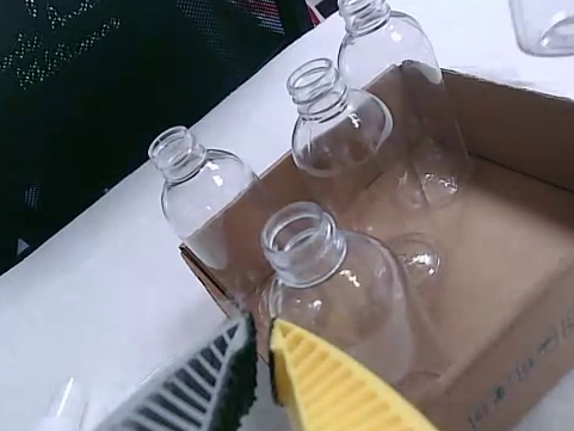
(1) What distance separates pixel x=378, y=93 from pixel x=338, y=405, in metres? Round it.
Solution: 0.19 metres
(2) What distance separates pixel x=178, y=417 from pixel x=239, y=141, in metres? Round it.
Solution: 0.36 metres
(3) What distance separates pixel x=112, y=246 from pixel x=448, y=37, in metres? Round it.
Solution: 0.30 metres
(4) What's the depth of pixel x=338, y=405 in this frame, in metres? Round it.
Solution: 0.10 metres
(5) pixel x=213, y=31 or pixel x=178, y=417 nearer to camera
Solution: pixel x=178, y=417
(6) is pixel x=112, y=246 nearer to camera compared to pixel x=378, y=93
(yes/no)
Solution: no
